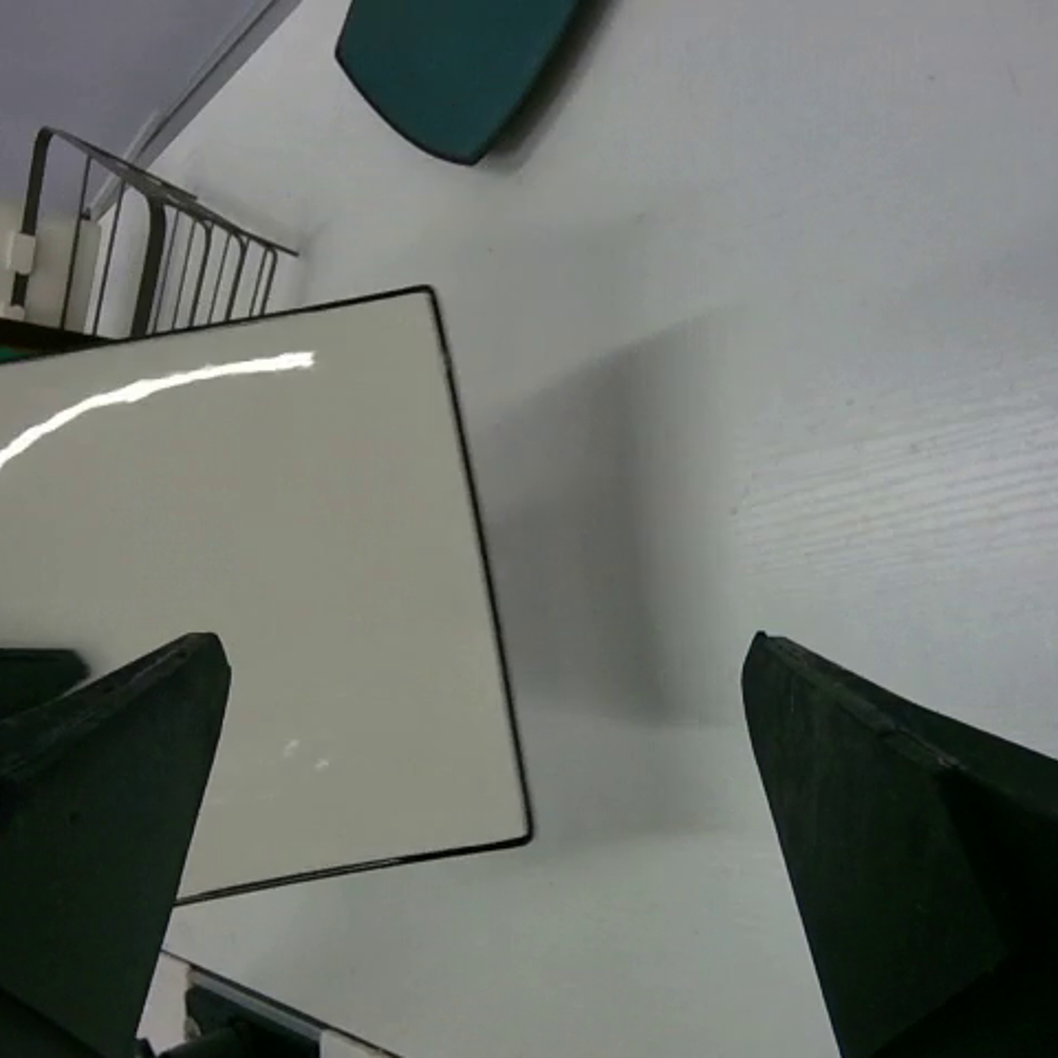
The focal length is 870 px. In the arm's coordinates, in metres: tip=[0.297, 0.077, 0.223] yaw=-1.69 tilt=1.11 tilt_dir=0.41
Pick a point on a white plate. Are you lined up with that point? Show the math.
White plate: pixel (203, 596)
Where the gripper would land, going straight down: (936, 593)
Offset right in the image ≈ -0.196 m
Offset up in the image ≈ 0.000 m
Image right, in the arm's axes = (cos(yaw), sin(yaw)) = (cos(-1.69), sin(-1.69)) = (-0.119, -0.993)
Image up, in the arm's axes = (-sin(yaw), cos(yaw)) = (0.993, -0.119)
Move = offset right × image right + offset up × image up = -0.196 × (-0.119, -0.993) + 0.000 × (0.993, -0.119) = (0.023, 0.195) m
New position = tip + move = (0.297, 0.077) + (0.023, 0.195) = (0.320, 0.272) m
Distance to move = √(0.023² + 0.195²) = 0.196 m
Lined up (within 0.02 m)? 0.196 ≥ 0.02, so no
